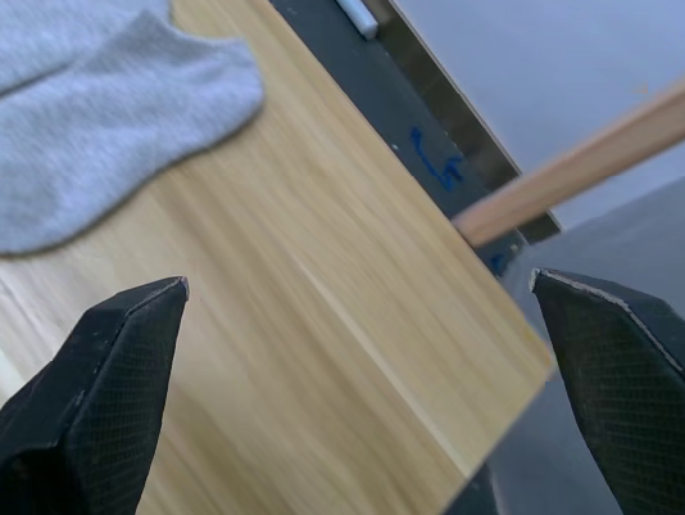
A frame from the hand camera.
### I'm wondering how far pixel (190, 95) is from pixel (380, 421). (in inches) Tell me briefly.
Roughly 8.2 inches.

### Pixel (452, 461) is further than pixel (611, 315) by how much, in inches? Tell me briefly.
Looks like 7.4 inches.

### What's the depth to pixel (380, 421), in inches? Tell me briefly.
10.4 inches.

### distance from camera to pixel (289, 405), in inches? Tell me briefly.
9.9 inches or so.

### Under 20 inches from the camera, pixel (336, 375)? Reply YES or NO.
YES

